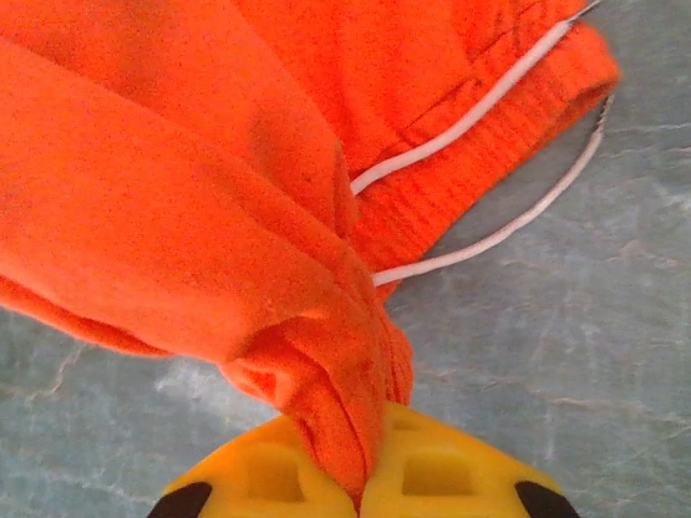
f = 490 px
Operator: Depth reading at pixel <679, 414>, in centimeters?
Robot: 19.5 cm.
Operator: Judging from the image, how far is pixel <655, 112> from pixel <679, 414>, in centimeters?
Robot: 12.5 cm.
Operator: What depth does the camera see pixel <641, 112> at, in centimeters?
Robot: 19.7 cm.
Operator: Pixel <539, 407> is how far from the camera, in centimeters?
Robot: 20.8 cm.
